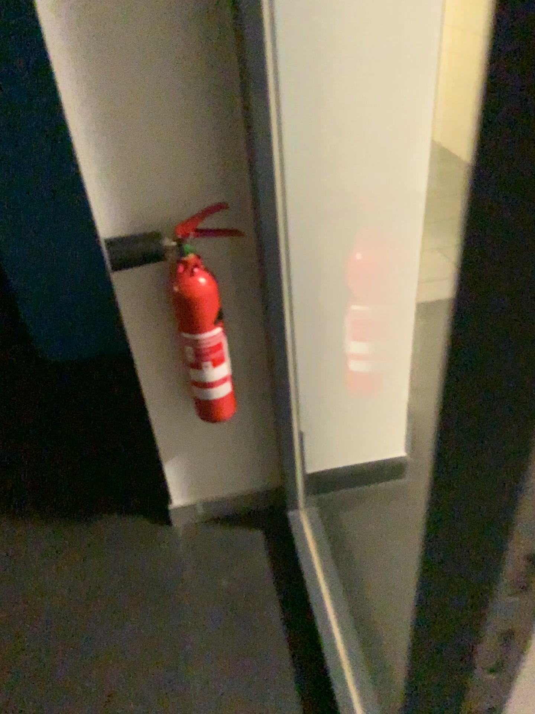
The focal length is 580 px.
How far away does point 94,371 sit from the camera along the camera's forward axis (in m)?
2.36

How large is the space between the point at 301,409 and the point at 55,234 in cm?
120

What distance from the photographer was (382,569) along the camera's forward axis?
1.52 metres

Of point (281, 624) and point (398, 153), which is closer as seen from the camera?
point (398, 153)

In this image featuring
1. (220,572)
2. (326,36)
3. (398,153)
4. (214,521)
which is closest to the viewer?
(326,36)

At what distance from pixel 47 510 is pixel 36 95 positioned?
129 cm

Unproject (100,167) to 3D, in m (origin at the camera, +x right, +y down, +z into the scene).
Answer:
(-0.31, -0.34, 1.11)

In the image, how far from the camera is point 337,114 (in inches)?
44.9

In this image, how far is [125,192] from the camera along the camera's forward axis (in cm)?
114

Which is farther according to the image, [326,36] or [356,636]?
[356,636]

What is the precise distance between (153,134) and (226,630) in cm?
115

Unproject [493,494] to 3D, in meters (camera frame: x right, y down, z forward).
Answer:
(0.13, 0.08, 0.34)

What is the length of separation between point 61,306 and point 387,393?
134cm

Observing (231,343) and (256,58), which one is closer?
(256,58)

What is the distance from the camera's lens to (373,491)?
1.79 meters

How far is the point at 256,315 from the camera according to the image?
53.7 inches

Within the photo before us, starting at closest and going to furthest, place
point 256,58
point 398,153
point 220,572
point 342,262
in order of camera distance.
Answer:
1. point 256,58
2. point 398,153
3. point 342,262
4. point 220,572

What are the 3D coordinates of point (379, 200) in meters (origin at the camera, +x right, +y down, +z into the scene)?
(0.25, -0.32, 1.27)

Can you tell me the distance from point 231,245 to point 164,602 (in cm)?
93

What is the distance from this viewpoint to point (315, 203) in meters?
1.24

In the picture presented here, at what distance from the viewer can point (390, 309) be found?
1.45 metres

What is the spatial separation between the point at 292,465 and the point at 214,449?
0.72ft

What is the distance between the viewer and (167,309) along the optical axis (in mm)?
1266
